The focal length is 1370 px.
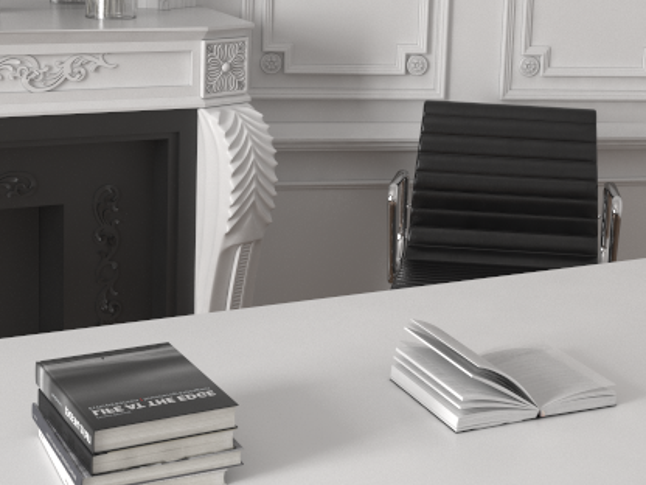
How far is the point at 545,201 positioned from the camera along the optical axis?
366 centimetres

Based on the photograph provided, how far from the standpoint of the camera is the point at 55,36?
126 inches

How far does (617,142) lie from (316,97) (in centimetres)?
92

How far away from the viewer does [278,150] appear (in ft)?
12.7

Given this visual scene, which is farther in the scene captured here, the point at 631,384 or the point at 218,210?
the point at 218,210

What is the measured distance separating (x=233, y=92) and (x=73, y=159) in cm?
42

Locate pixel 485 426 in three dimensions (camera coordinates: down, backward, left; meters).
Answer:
(0.27, -2.02, -0.24)

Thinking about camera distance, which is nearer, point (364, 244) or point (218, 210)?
point (218, 210)

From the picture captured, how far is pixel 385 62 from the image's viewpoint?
12.8ft

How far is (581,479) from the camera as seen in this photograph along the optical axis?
1.86m

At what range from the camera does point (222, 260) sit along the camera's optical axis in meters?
3.46

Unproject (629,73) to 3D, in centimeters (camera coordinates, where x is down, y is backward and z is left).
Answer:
(-50, -401, -91)

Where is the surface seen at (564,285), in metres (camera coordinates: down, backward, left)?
(0.08, -2.70, -0.48)

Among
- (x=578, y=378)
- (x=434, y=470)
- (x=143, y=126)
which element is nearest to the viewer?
(x=434, y=470)

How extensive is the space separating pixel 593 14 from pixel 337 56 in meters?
0.77

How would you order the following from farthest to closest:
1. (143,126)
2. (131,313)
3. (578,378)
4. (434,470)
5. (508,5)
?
1. (508,5)
2. (131,313)
3. (143,126)
4. (578,378)
5. (434,470)

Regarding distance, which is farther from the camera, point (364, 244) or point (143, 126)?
point (364, 244)

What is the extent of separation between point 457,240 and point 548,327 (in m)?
1.28

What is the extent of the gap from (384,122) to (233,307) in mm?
759

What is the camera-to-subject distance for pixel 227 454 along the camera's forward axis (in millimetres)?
1837

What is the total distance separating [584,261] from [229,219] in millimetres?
973

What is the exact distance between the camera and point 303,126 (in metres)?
3.89

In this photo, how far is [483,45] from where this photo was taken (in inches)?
155
